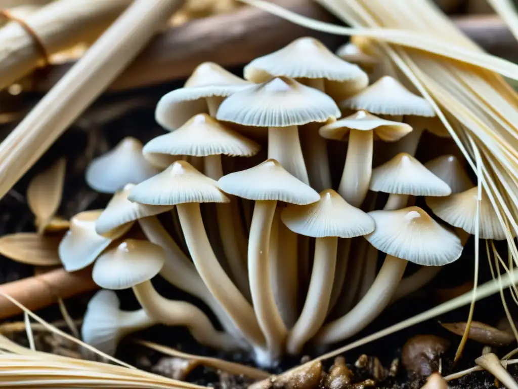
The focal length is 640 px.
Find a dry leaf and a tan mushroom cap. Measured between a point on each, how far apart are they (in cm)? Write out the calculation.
Dry leaf: pixel (46, 193), depth ≈ 29.1 cm
Tan mushroom cap: pixel (306, 65), depth ≈ 22.9 cm
Difference across the image ≈ 12.3 cm
Depth difference = 29.1 - 22.9 = 6.2 cm
Straight-line distance = √(difference across the image² + depth difference²) = √(12.3² + 6.2²) = 13.8 cm
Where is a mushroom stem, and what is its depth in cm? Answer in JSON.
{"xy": [263, 276], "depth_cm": 22.6}
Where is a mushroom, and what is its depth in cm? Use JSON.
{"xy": [258, 241], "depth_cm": 22.2}
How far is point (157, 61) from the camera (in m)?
0.295
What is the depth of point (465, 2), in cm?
36.5
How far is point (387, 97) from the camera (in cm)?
22.9
